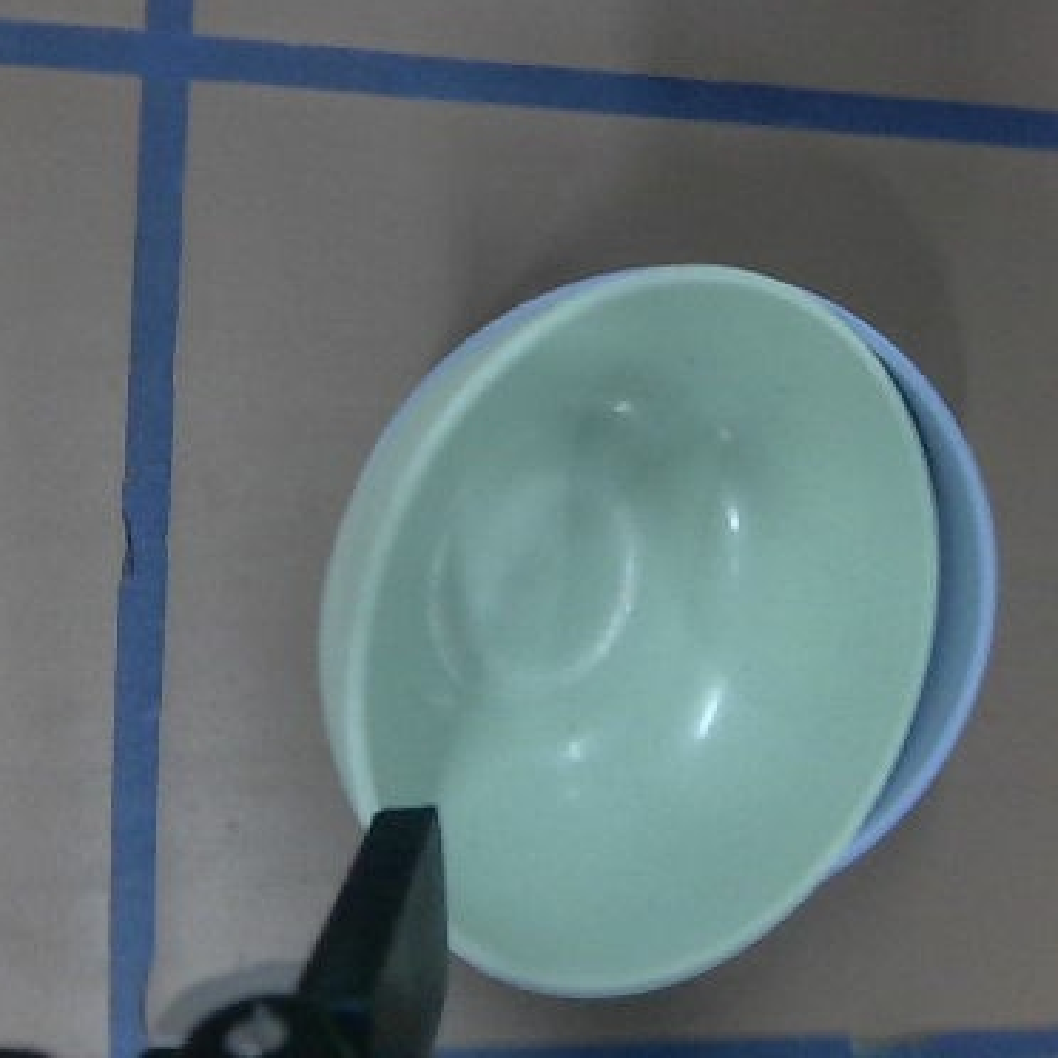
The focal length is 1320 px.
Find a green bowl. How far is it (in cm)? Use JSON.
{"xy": [627, 610], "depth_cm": 31.3}
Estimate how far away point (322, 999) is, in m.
0.112
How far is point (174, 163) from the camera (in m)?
0.295
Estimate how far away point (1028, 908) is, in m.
0.346
